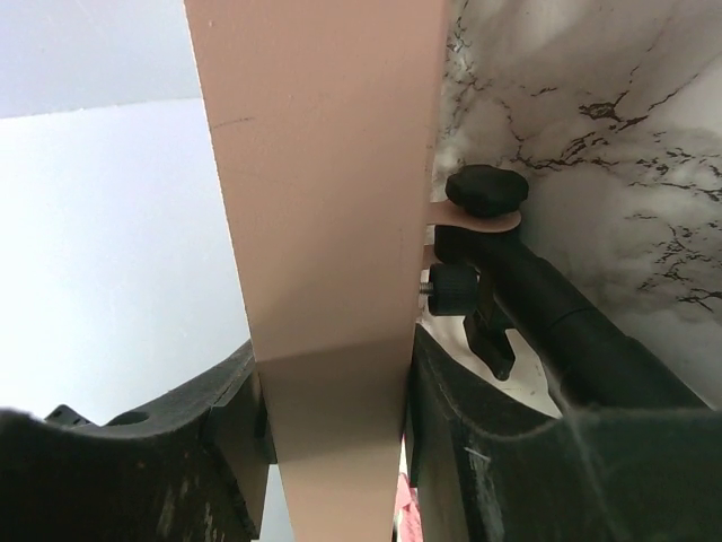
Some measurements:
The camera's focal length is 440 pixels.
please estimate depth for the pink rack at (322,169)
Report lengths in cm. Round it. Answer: Its depth is about 7 centimeters.
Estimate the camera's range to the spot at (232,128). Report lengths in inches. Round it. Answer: 3 inches, roughly.
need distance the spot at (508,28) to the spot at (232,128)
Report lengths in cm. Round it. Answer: Around 14 centimeters.
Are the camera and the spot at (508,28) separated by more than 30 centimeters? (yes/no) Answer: no
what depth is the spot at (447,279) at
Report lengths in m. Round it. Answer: 0.15 meters or so.
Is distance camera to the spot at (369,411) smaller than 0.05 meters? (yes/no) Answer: no
